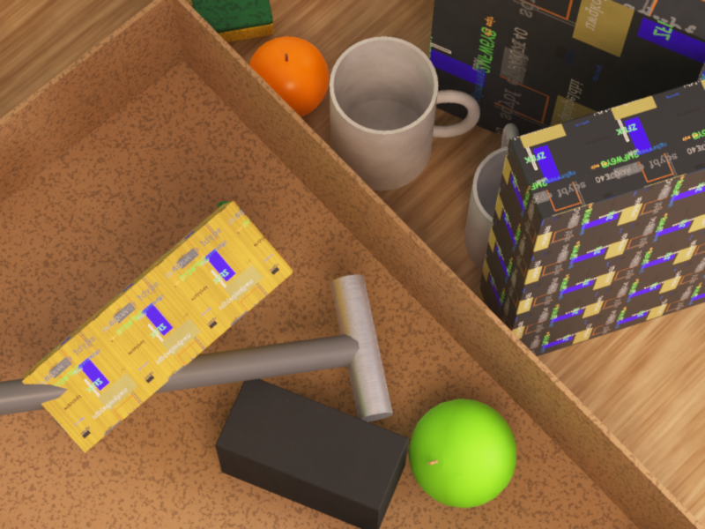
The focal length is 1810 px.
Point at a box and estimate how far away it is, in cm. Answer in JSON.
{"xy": [312, 454], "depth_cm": 135.3}
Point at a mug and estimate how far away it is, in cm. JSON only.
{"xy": [389, 101], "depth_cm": 154.7}
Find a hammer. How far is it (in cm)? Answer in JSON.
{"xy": [270, 361], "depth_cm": 135.8}
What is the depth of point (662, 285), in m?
1.400
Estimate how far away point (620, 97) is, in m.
1.385
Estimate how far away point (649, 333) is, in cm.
147.9
